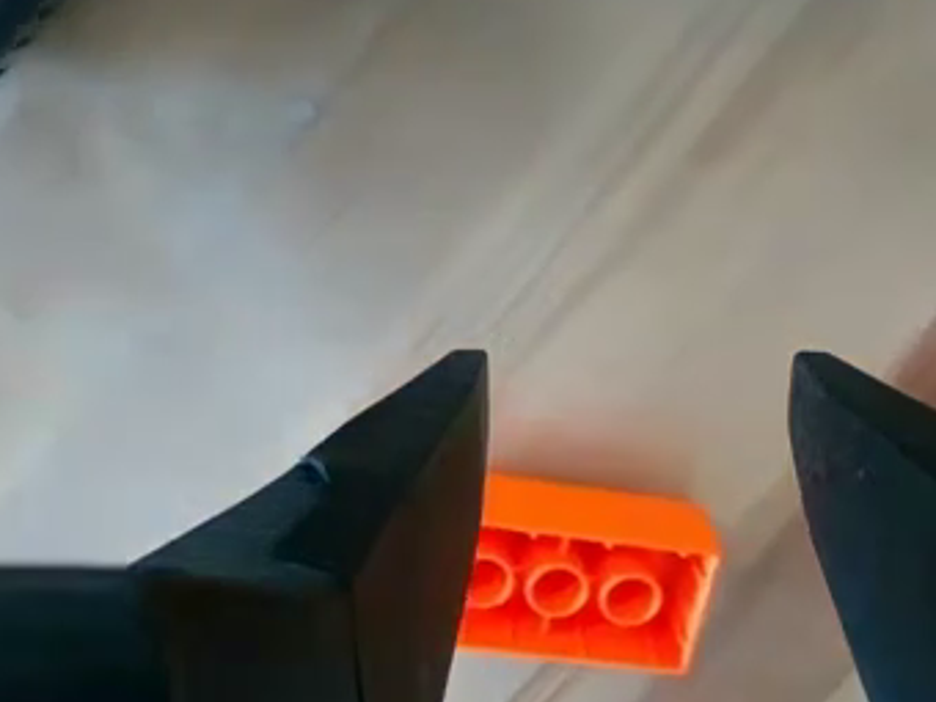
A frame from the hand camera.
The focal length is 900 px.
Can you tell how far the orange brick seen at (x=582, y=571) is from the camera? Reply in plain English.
I'd estimate 19.0 cm.

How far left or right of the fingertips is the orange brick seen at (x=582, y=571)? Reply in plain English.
0.8 cm left or so.

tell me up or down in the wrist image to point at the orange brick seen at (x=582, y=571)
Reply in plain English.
Move the hand down.

